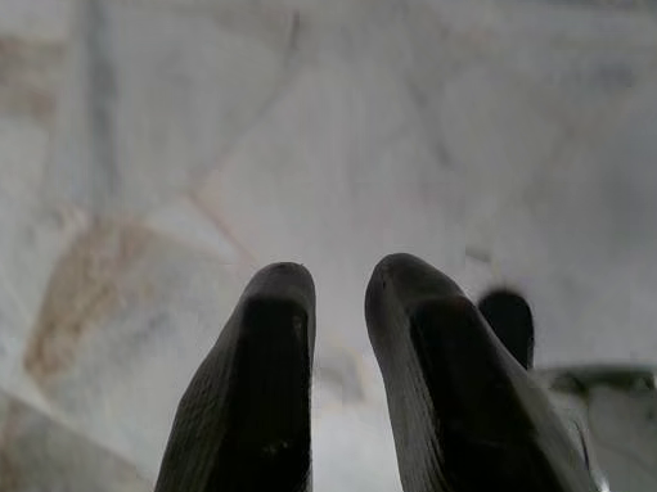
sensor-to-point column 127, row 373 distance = 0.77 metres
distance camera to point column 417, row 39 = 0.71 metres
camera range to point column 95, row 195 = 0.79 metres
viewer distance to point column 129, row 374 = 0.77 metres
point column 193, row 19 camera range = 0.79 metres
